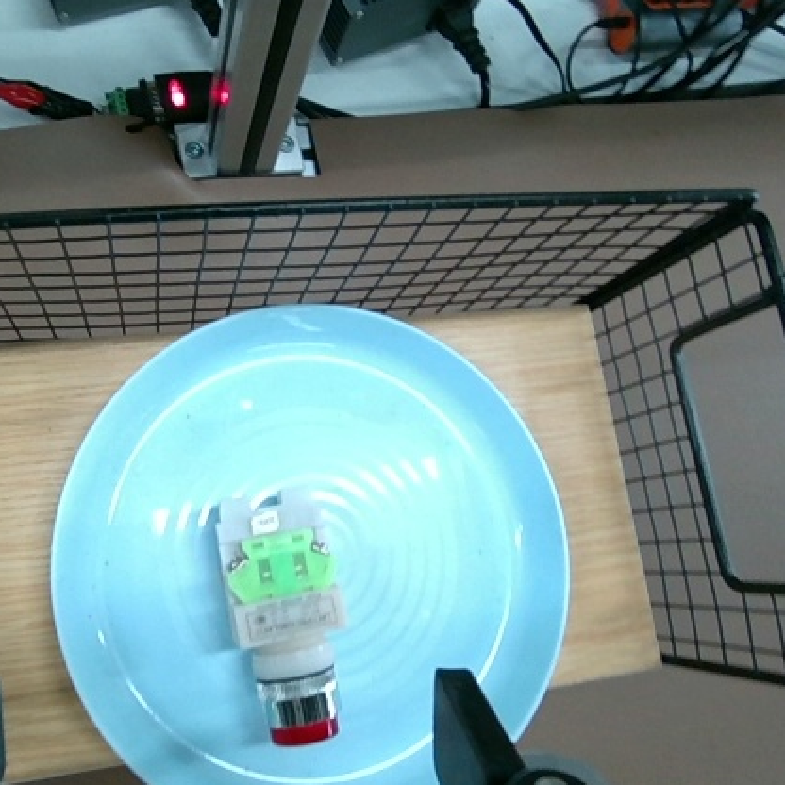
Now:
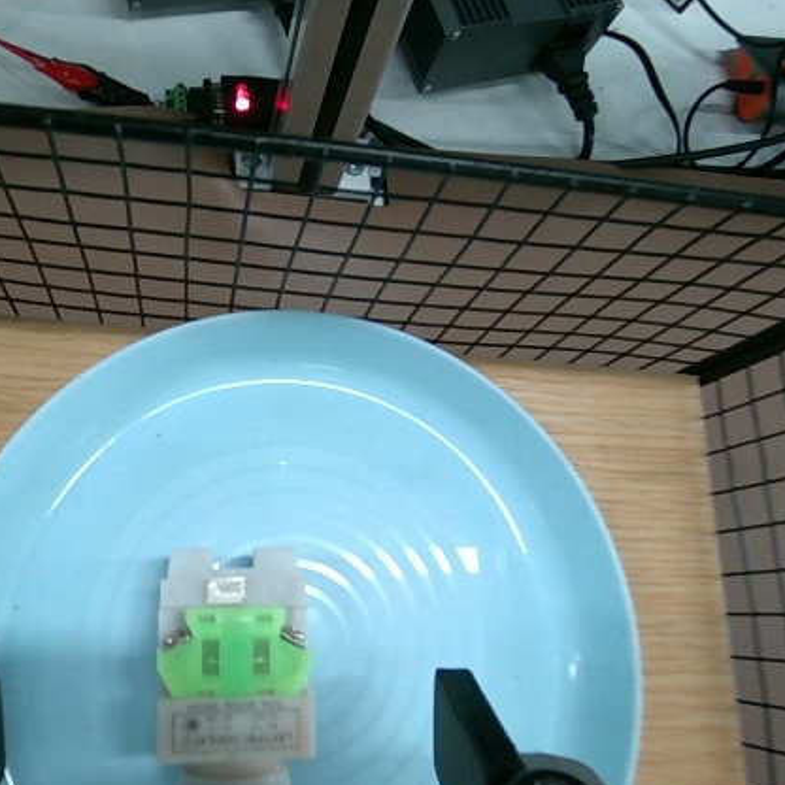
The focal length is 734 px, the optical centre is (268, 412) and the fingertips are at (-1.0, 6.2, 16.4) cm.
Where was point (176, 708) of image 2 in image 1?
[247, 610]
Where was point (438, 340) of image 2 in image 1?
[389, 308]
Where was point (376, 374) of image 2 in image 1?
[346, 344]
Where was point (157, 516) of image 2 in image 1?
[198, 476]
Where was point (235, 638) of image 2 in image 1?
[279, 555]
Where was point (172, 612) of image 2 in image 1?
[230, 545]
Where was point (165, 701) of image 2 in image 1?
[238, 606]
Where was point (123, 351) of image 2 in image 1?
[153, 360]
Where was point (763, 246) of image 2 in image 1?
[612, 220]
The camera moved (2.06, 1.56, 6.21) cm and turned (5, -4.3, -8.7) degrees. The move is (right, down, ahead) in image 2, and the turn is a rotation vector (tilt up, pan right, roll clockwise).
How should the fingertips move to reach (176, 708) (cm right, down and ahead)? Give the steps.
Match in image 1: (247, 610)
Lens distortion: small
Corrected for the turn = (247, 610) rotated by (-5, 4.3, 8.7) degrees = (267, 679)
Parallax in x = 267 - 176 = 91 px
Pixels from centre = 267 - 268 = -1 px
Depth = (focal length * move right - pixels from centre * move ahead) / parallax = (734 * 2.06 - (-1) * 6.21) / 91 = (1512.04 - (-6.21)) / 91 = 1518.25 / 91 = 16.7 cm
Right of the camera = (x - centre x) * depth / focal length = (176 - 268) * 16.7 / 734 = -2.1 cm
Down from the camera = (y - centre y) * depth / focal length = (708 - 412) * 16.7 / 734 = 6.7 cm
From the fingertips = (right, down, depth) - fingertips = (-2.1, 6.7, 16.7) - (-1.0, 6.2, 16.4) = (-1.1, 0.5, 0.3) cm
Is that point where the fingertips would close? yes
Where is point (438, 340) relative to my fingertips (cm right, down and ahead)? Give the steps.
Match in image 1: (389, 308)
Lens distortion: small
Corrected for the turn = (389, 308) rotated by (-5, 4.3, 8.7) degrees = (455, 395)
Parallax in y = 395 - 340 = 55 px
Pixels from centre = 395 - 412 = -17 px
Depth = (focal length * move down - pixels from centre * move ahead) / parallax = (734 * 1.56 - (-17) * 6.21) / 55 = (1145.04 - (-105.57)) / 55 = 1250.61 / 55 = 22.7 cm
Right of the camera = (x - centre x) * depth / focal length = (438 - 268) * 22.7 / 734 = 5.3 cm
Down from the camera = (y - centre y) * depth / focal length = (340 - 412) * 22.7 / 734 = -2.2 cm
From the fingertips = (right, down, depth) - fingertips = (5.3, -2.2, 22.7) - (-1.0, 6.2, 16.4) = (6.3, -8.4, 6.3) cm
Is that point where the fingertips would close? no
